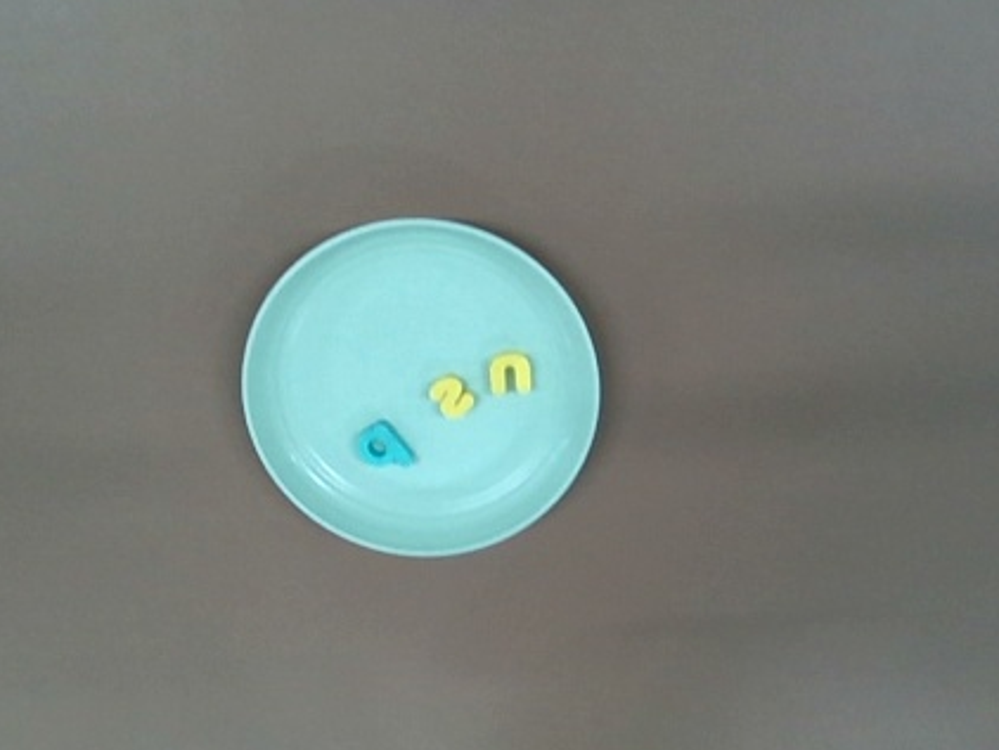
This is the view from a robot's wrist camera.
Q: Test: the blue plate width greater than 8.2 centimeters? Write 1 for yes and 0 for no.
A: 1
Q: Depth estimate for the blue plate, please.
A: 52.1 centimeters.
